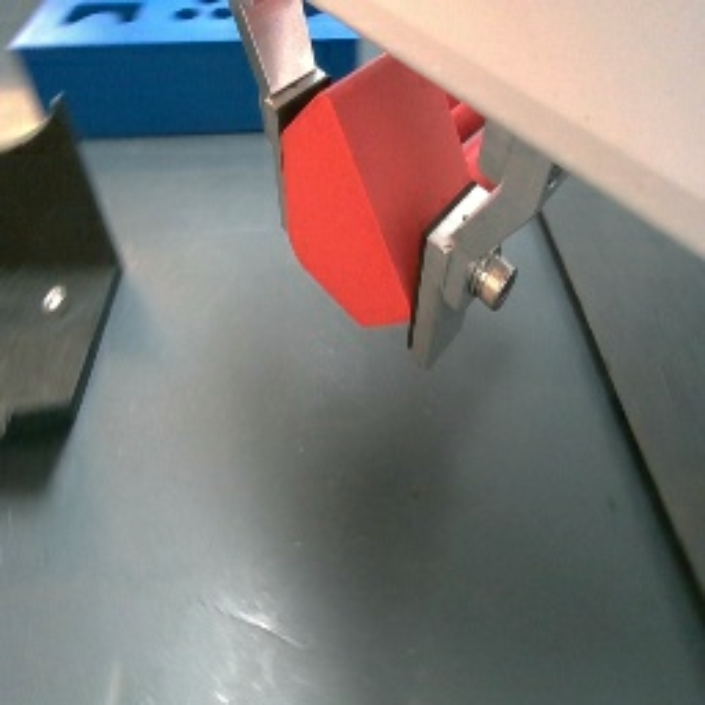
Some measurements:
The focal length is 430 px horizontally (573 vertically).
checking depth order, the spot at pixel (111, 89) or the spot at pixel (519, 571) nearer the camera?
the spot at pixel (519, 571)
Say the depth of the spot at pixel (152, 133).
approx. 31.6 cm
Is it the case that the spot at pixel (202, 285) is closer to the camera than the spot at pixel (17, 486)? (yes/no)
no
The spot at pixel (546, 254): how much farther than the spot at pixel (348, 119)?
approx. 13.5 cm
